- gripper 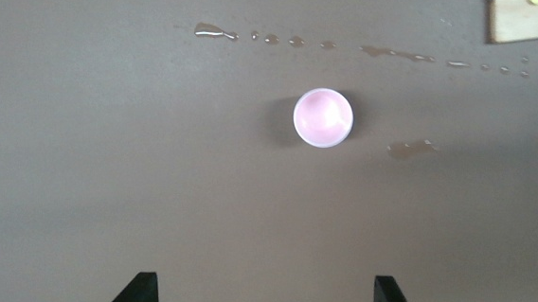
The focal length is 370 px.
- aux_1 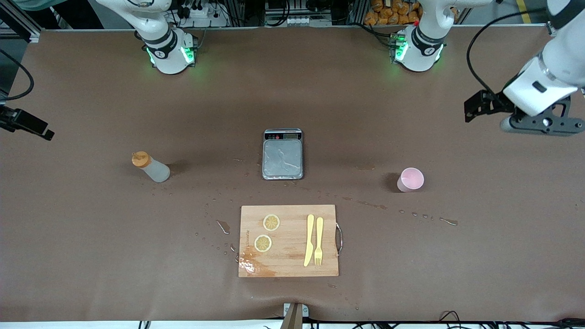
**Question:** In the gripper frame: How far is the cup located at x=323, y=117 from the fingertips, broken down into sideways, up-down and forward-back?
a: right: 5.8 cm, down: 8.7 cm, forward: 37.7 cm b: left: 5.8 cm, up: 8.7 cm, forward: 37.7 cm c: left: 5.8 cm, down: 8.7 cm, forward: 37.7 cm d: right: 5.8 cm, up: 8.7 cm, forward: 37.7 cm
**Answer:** d

